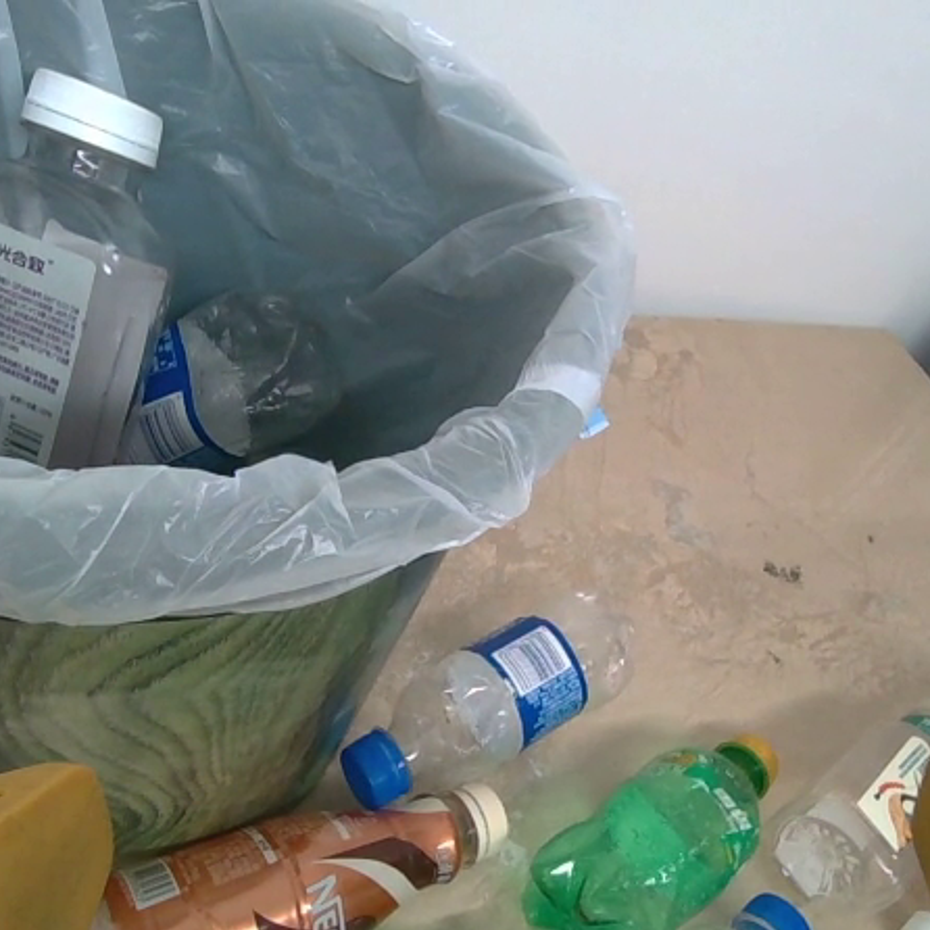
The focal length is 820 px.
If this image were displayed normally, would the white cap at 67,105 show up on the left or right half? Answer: left
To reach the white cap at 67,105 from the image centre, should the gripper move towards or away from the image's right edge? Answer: away from
